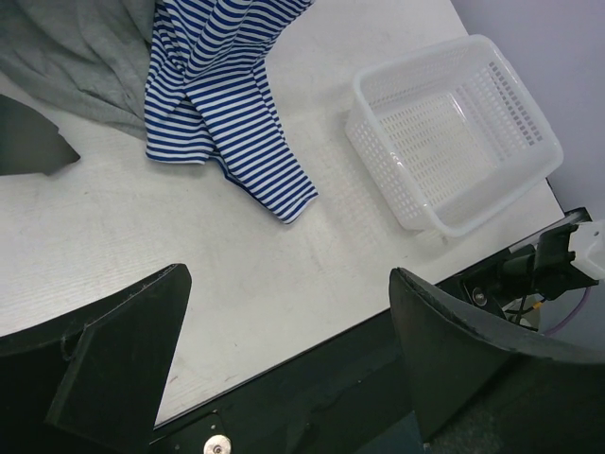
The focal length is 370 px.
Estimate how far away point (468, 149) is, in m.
0.692
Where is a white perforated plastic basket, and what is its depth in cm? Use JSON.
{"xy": [450, 134], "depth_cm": 68.7}
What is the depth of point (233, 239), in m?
0.477
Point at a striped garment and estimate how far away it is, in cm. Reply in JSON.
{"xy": [209, 99], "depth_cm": 43.5}
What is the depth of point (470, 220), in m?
0.499
